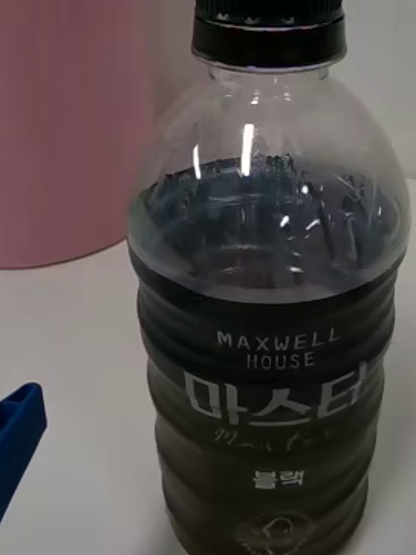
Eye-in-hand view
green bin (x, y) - Green bin not found.
pink bin (x, y) - (25, 23)
the bottle at (269, 341) depth - 12.4 cm.
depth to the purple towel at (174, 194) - No purple towel in view.
